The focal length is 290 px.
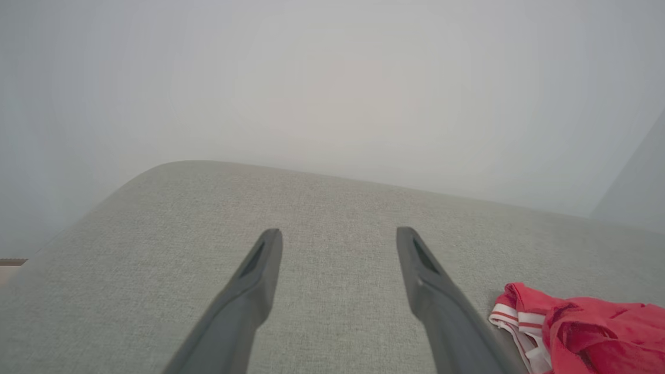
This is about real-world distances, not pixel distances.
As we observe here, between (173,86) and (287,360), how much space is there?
0.54 metres

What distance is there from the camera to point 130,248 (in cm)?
29.0

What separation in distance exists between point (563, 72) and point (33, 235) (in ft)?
4.08

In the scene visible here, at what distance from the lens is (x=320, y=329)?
0.766 feet

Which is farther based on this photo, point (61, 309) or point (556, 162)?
point (556, 162)

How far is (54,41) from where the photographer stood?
51.0cm

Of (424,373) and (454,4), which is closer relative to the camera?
(424,373)

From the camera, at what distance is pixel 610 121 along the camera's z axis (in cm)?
59.0

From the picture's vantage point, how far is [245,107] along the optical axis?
57.8 centimetres

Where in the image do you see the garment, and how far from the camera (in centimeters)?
(608, 343), 19.5 centimeters

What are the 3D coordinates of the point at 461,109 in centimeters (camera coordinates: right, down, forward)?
(26.7, -16.1, 58.7)

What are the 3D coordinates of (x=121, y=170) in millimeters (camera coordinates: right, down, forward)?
(-466, -37, 643)

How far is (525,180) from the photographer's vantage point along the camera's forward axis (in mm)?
673

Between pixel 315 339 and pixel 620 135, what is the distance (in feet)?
2.60

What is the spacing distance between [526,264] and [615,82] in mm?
536

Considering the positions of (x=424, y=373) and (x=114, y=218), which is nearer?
(x=424, y=373)

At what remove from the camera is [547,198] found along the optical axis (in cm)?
69.8

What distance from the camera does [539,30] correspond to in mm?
509
